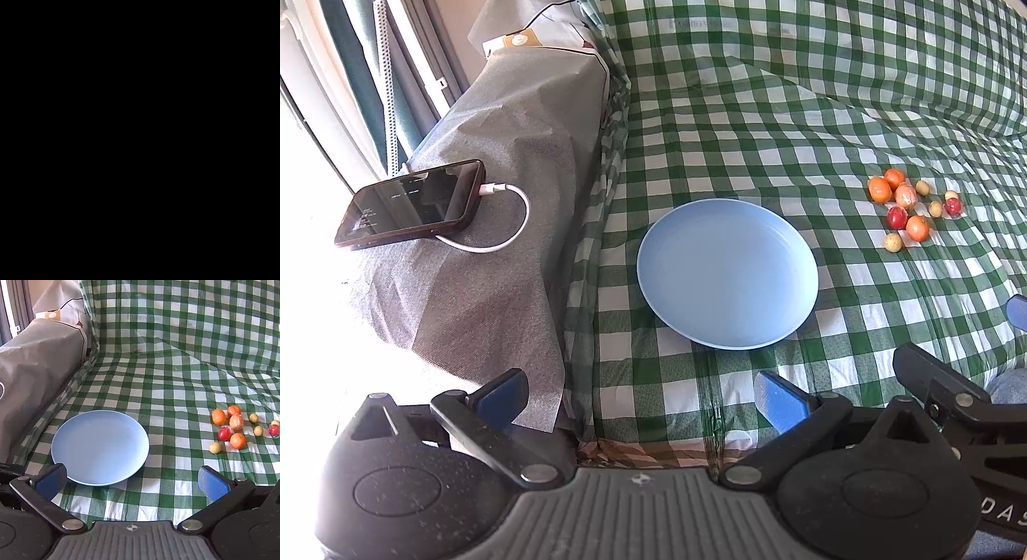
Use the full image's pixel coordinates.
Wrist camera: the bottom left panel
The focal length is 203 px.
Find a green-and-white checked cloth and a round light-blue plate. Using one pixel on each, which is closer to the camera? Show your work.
Green-and-white checked cloth: at (188, 359), depth ≈ 64.0 cm
Round light-blue plate: at (100, 450), depth ≈ 40.4 cm
Compare the depths: 40.4 < 64.0
Closer to the camera: round light-blue plate
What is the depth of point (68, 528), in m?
0.055
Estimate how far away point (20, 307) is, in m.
0.821
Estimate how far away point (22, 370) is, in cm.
40.0
